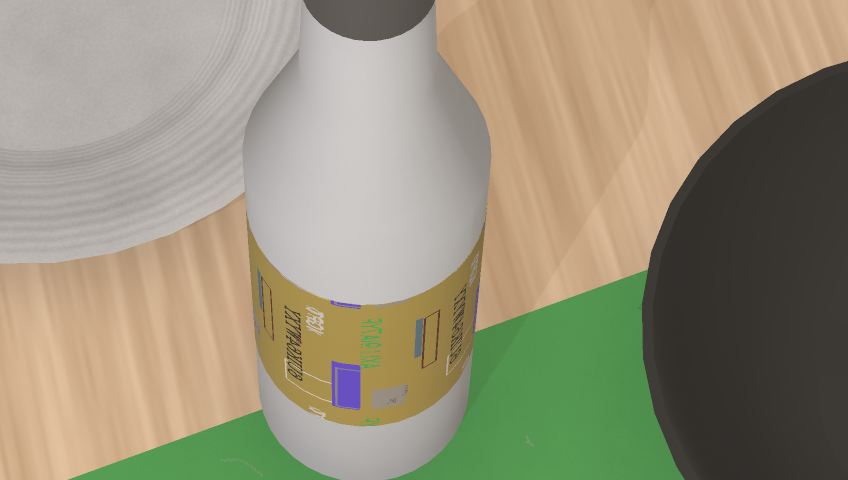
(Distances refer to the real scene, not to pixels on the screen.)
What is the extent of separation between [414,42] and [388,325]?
106 mm

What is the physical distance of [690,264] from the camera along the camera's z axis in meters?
0.767

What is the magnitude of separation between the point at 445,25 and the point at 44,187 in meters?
0.134

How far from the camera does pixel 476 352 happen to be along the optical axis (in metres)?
0.788

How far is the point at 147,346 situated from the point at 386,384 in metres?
0.104

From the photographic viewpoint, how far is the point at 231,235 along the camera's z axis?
0.803 metres

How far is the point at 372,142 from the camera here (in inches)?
24.41

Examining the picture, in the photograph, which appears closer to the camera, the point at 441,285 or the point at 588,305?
the point at 441,285

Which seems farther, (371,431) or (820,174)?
(820,174)

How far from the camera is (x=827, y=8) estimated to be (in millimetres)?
844

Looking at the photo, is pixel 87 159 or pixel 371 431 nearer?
pixel 371 431

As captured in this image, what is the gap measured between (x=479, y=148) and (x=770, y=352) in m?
0.166

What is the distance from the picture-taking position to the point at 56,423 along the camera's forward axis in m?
0.775

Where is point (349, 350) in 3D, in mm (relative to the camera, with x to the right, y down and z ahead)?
(-19, 28, 690)

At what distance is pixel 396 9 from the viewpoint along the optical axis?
22.67 inches

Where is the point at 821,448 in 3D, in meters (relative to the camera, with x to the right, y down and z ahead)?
(0.112, 0.059, 0.772)

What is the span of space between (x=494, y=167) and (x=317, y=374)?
130mm

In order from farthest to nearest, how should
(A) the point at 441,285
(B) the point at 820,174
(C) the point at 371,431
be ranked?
(B) the point at 820,174 → (C) the point at 371,431 → (A) the point at 441,285

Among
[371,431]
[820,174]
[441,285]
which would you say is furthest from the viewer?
[820,174]

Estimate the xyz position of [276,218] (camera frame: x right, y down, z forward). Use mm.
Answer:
(-35, -5, 648)

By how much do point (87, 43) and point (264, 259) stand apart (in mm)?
177

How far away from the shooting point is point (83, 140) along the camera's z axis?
2.663 ft

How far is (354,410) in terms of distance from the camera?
724mm
